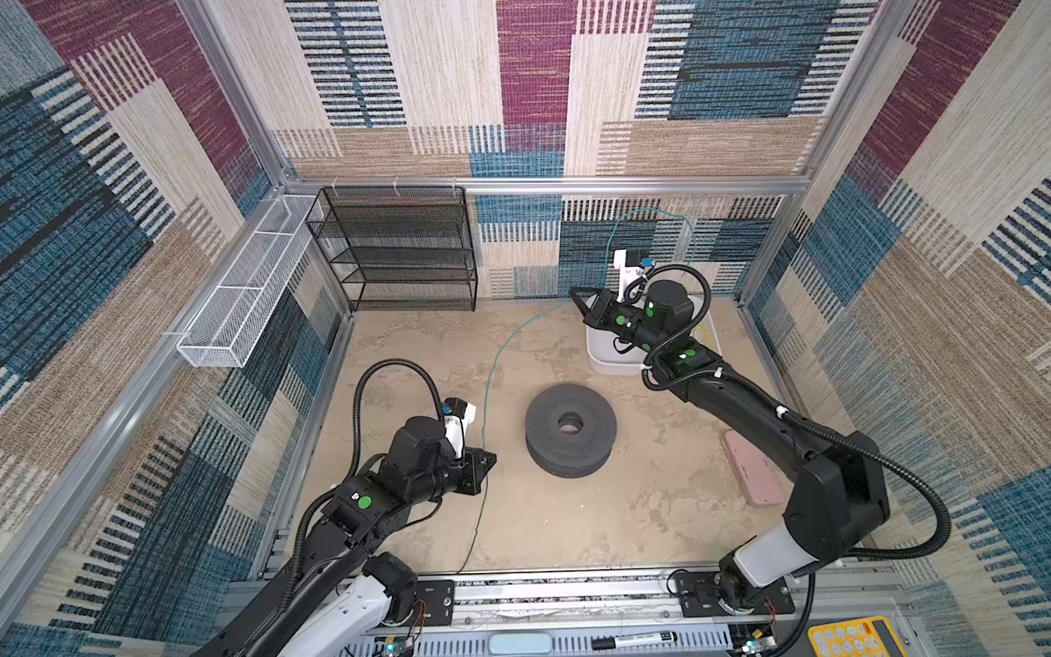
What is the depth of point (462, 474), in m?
0.635
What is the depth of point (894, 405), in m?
0.767
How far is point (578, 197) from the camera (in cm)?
103.2
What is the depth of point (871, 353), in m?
0.819
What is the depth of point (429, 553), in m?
0.799
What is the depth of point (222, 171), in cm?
78.3
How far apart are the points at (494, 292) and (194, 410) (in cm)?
76.7
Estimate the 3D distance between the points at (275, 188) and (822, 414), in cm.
134.9
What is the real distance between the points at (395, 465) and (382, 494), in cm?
3.7
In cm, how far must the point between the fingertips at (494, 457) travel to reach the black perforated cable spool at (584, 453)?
21.9
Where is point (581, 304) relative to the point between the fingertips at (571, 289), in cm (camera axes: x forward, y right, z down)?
-2.6, 1.6, 3.1
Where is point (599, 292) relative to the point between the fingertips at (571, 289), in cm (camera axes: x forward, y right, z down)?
-5.4, 4.3, 1.2
